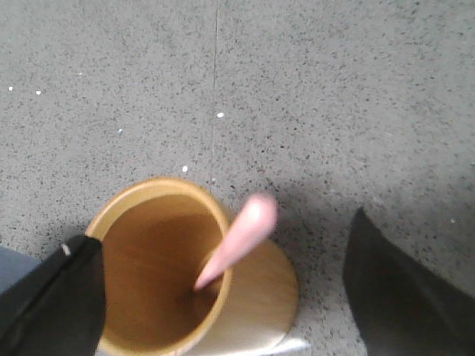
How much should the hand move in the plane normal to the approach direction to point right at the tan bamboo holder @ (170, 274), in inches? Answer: Left by 1.2in and down by 4.2in
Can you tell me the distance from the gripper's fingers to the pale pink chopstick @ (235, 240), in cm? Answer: 2.0cm
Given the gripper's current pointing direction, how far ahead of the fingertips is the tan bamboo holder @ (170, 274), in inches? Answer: 5.4in
